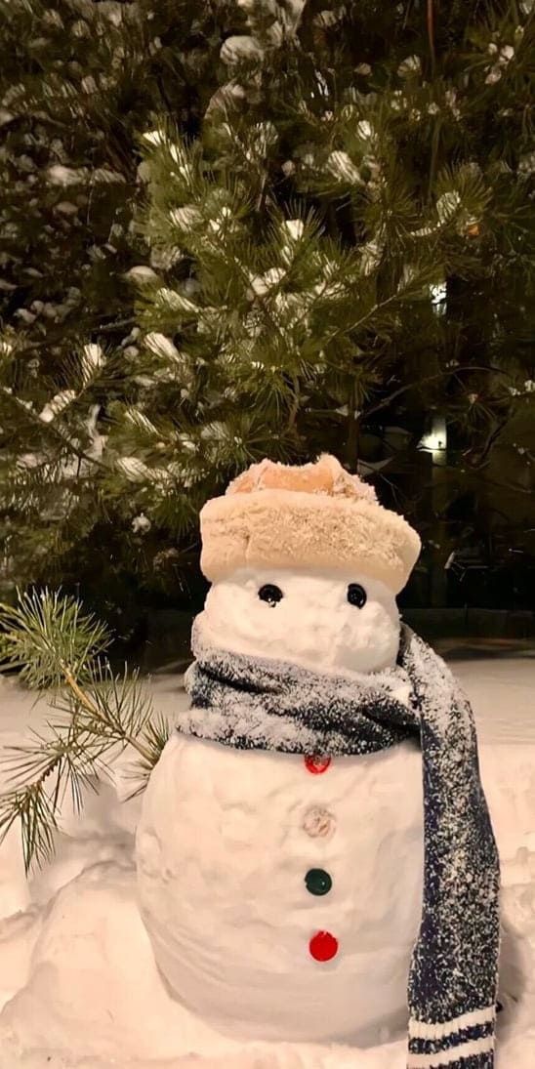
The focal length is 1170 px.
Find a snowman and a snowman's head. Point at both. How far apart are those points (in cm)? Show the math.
Snowman: at (296, 773), depth: about 136.8 cm
Snowman's head: at (307, 619), depth: about 137.7 cm
Difference in the image plane: about 18.0 cm
Depth difference = 137.7 - 136.8 = 0.9 cm
Total distance = sqrt(difference in the image plane^2 + depth difference^2) = sqrt(18.0^2 + 0.9^2) = 18.0 cm
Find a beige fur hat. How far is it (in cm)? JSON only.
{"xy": [305, 525], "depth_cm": 138.0}
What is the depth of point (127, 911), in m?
1.575
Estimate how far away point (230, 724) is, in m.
1.379
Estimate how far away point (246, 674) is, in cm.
137.7
